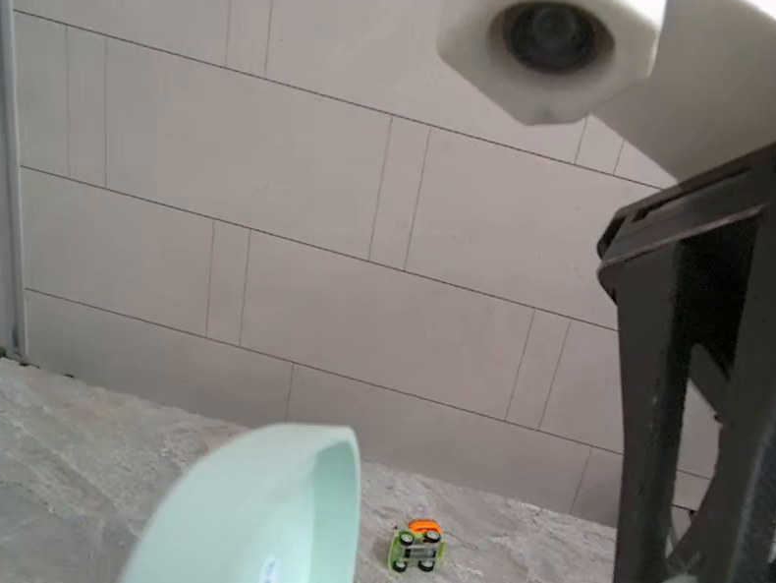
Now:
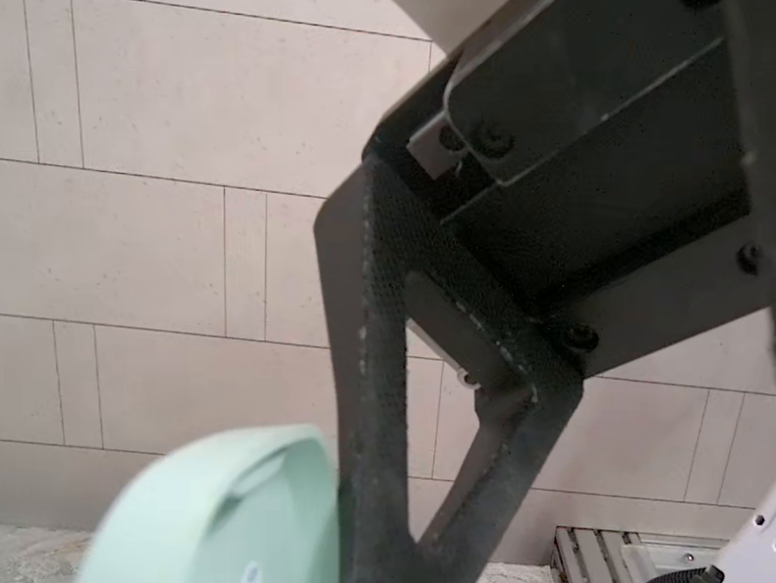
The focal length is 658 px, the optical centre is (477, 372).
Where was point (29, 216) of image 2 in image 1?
[210, 118]
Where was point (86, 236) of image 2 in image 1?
[258, 144]
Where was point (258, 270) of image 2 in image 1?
[411, 202]
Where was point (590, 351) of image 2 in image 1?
moved
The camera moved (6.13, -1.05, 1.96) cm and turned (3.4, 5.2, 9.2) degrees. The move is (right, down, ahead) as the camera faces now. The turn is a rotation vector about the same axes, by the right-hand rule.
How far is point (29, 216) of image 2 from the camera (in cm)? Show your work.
In image 1: (210, 118)
Lens distortion: small, but non-square pixels can throw off triangulation
Depth by eye ~ 59.2 cm
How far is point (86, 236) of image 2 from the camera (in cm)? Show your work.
In image 1: (258, 144)
Lens distortion: small, but non-square pixels can throw off triangulation
Depth by eye ~ 60.0 cm
